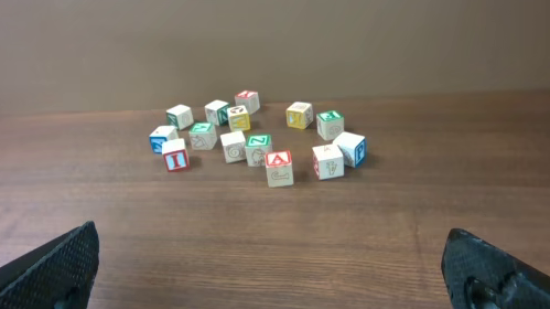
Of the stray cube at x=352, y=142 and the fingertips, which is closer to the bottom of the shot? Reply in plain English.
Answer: The fingertips are closer to the bottom edge than the stray cube at x=352, y=142.
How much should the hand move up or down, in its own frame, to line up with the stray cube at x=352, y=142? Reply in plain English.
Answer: For the arm to point straight at the stray cube at x=352, y=142, its up/down shift in the gripper's frame is 14.2 centimeters down.
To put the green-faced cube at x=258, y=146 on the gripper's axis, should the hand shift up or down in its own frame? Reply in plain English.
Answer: To aim directly at the green-faced cube at x=258, y=146, the end effector must shift, in its own frame, down.
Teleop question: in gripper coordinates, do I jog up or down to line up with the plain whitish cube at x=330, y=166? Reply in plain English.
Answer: In the gripper frame, pointing straight at the plain whitish cube at x=330, y=166 requires the gripper to move down.
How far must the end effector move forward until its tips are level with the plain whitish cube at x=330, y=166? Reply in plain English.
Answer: The approach depth from the fingertips to the plain whitish cube at x=330, y=166 is about 28.2 centimeters.
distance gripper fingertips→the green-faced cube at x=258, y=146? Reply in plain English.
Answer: The distance separating the green-faced cube at x=258, y=146 from the fingertips is 36.2 centimeters.
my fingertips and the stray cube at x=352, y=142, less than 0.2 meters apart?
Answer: no
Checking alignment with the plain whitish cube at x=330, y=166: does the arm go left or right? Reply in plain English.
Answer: To center on the plain whitish cube at x=330, y=166, the arm must translate right.
